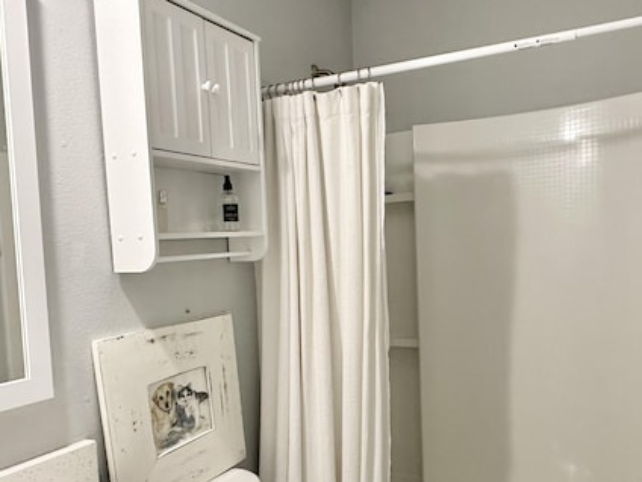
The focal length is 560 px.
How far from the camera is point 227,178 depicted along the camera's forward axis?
166 cm

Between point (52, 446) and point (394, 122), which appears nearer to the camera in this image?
point (52, 446)

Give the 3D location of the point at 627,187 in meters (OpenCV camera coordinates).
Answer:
(1.06, -0.18, 1.99)

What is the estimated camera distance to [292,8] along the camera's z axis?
86.5 inches

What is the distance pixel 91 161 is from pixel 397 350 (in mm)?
1586

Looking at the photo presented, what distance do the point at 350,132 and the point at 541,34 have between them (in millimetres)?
1235

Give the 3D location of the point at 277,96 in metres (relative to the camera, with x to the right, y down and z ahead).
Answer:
(-0.14, -0.45, 1.79)

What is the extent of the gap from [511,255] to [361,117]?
915 millimetres

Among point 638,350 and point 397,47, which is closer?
point 638,350

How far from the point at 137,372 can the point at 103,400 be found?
109mm

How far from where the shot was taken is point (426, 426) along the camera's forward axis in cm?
229

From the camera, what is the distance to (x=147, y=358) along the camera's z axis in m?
1.37

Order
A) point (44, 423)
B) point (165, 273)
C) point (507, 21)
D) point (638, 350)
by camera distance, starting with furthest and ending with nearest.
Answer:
point (507, 21) > point (638, 350) > point (165, 273) > point (44, 423)

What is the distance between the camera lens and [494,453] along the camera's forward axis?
219 cm

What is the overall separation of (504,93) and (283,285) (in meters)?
1.35

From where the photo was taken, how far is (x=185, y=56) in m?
1.39

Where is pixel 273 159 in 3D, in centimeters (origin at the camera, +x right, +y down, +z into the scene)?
(-15, -25, 174)

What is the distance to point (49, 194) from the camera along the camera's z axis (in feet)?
3.90

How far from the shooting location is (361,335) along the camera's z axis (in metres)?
1.62

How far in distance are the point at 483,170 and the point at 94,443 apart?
1.68 meters

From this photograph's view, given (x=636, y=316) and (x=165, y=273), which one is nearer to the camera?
(x=165, y=273)

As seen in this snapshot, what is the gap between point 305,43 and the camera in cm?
227

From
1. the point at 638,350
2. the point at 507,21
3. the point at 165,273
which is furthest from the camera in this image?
the point at 507,21
